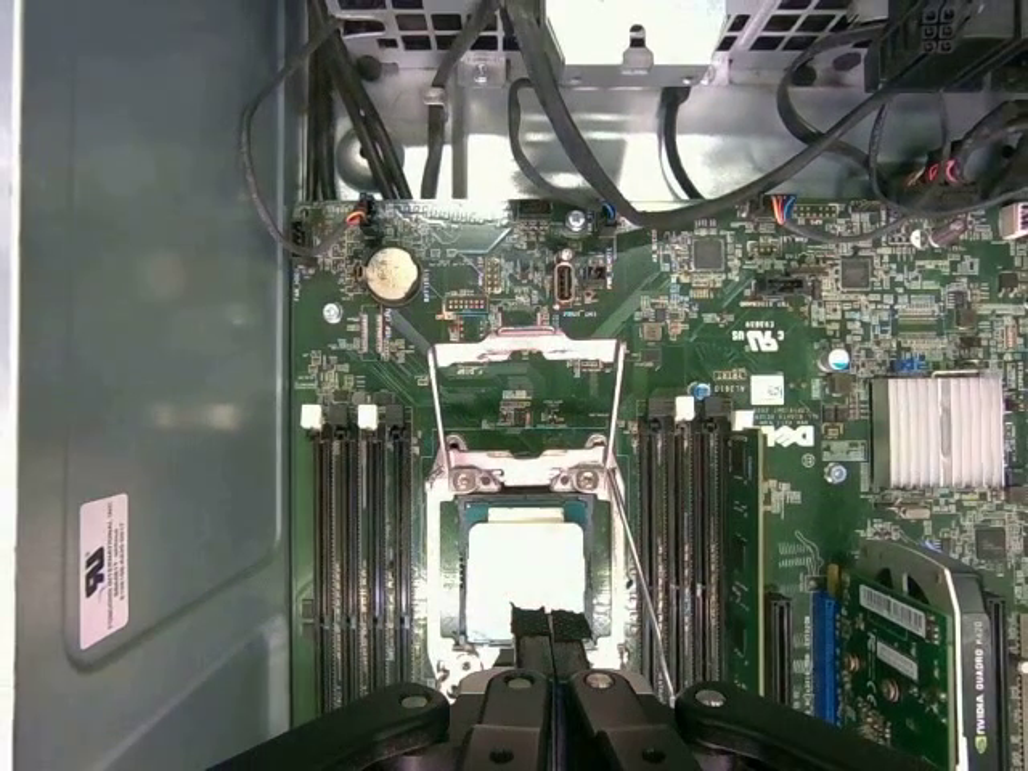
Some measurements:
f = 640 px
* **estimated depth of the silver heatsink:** 24 cm.
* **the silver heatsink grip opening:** 5 cm.
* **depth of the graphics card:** 19 cm.
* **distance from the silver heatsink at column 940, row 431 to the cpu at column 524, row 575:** 17 cm.
